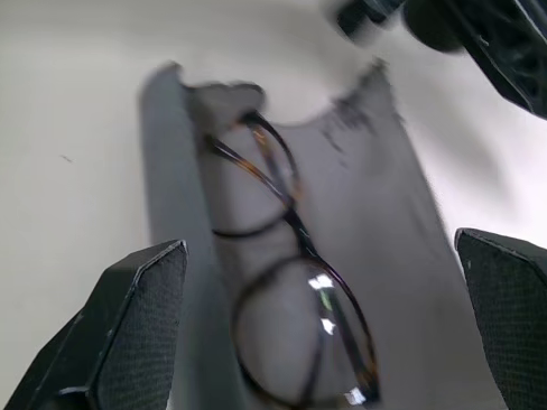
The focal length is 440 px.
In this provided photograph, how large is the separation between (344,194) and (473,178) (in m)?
0.082

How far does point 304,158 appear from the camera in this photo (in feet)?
0.693

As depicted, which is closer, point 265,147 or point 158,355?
point 158,355

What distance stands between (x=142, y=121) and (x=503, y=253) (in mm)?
153

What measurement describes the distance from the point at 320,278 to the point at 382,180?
0.066 metres

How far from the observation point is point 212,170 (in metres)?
0.191

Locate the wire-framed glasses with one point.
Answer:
(294, 297)

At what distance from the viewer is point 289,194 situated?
199 mm

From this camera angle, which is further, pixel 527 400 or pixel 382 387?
pixel 382 387

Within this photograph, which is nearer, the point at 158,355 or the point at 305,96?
the point at 158,355

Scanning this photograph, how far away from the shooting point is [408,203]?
0.709ft

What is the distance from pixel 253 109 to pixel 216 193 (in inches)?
2.07

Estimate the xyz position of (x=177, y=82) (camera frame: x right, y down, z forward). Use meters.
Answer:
(-0.043, -0.056, 0.205)

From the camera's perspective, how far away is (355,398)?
0.518 ft

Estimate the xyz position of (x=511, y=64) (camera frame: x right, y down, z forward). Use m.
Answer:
(0.079, -0.046, 0.147)

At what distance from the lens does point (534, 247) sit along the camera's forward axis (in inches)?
3.13

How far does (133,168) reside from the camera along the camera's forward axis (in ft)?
0.584

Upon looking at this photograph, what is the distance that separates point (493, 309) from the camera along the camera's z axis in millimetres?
85
